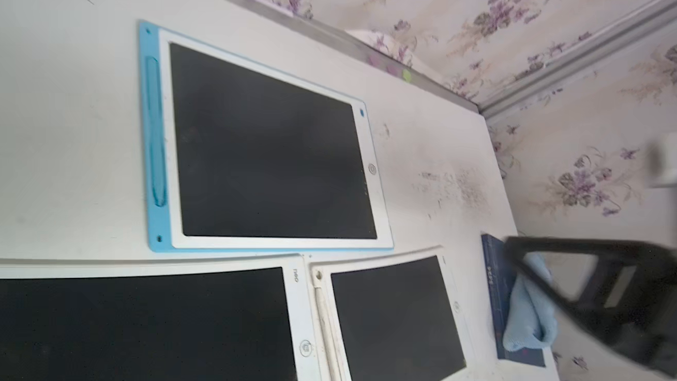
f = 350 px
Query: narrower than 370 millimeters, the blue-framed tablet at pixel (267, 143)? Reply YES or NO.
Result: YES
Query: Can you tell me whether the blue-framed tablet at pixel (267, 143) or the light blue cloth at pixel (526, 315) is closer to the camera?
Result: blue-framed tablet
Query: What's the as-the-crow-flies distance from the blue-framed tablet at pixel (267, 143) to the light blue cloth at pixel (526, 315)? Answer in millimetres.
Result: 447
